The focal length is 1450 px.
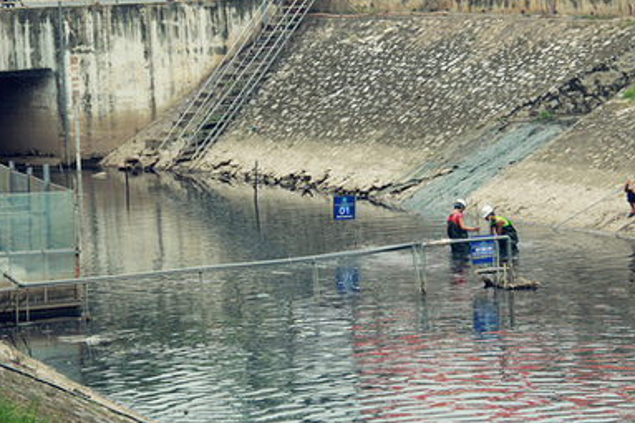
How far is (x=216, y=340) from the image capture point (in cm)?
2768

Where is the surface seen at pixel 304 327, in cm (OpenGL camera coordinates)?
(-26, -227, -2859)

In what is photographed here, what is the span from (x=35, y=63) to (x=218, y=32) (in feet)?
25.5

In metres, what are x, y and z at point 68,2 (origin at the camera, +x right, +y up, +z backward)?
(-10.68, 8.99, -63.16)

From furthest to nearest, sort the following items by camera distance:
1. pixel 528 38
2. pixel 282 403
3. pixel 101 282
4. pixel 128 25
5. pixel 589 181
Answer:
pixel 128 25, pixel 528 38, pixel 589 181, pixel 101 282, pixel 282 403

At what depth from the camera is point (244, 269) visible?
36.2m

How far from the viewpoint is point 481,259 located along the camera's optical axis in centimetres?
3229

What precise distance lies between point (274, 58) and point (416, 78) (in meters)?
9.03

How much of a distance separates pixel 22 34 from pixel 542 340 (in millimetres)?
39357

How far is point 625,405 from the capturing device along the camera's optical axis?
21722 millimetres

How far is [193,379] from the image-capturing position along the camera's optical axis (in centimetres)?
2460

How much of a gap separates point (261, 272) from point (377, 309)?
5939 mm

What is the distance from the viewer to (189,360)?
26.1 meters

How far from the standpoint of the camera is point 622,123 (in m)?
44.3

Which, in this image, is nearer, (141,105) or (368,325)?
(368,325)

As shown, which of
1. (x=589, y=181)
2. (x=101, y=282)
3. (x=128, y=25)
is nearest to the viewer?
(x=101, y=282)

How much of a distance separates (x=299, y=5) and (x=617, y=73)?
64.2 feet

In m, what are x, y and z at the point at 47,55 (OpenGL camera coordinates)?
(-11.23, 6.49, -61.22)

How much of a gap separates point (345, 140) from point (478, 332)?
2681cm

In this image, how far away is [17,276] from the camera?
2996 centimetres

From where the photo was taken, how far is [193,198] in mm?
50893

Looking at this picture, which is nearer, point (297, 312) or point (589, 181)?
point (297, 312)

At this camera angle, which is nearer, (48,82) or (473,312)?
(473,312)
